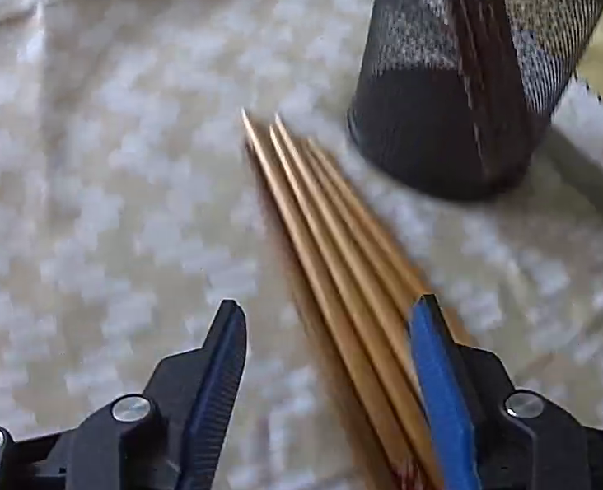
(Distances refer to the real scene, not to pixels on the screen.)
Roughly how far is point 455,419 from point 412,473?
0.056m

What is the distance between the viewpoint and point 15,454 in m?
0.071

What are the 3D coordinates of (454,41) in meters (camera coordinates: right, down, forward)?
(0.046, -0.061, 0.140)

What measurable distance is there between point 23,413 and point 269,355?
7.8cm

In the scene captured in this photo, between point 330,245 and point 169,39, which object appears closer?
point 330,245

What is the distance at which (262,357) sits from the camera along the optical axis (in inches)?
5.85

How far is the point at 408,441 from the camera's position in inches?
5.22

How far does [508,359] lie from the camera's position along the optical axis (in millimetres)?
152

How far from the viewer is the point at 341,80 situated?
224mm

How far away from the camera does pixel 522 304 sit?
0.164 metres

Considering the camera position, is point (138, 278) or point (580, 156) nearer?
point (138, 278)

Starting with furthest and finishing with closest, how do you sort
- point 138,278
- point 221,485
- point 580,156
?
point 580,156 > point 138,278 > point 221,485

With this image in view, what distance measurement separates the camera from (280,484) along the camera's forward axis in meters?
0.127

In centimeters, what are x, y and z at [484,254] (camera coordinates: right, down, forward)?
(6.6, 0.4, 17.6)

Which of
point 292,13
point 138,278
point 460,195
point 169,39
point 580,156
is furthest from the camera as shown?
point 292,13

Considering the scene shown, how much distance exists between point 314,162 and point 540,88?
3.46 inches

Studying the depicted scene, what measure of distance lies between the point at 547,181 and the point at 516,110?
59 millimetres

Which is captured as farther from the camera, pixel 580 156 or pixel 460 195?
pixel 580 156

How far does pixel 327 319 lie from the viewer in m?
0.154

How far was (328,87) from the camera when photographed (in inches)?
8.64

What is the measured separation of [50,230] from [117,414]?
0.107 m

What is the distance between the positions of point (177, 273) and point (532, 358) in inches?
4.70

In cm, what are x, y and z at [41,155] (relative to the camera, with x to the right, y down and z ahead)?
(-10.4, -3.3, 18.1)
